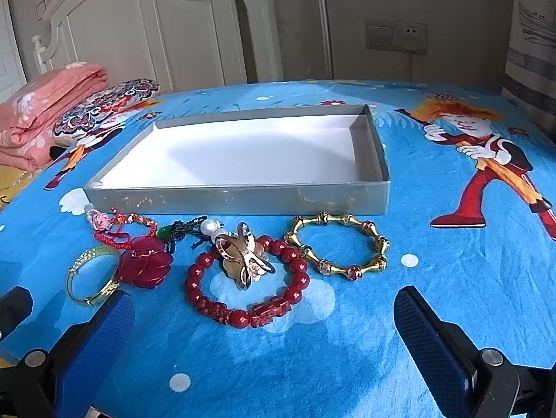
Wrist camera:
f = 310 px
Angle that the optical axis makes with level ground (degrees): 37
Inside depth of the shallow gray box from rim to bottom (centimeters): 2.9
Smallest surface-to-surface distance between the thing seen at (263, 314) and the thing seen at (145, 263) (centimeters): 1.4
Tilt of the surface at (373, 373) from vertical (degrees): 90
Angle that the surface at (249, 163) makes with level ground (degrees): 2
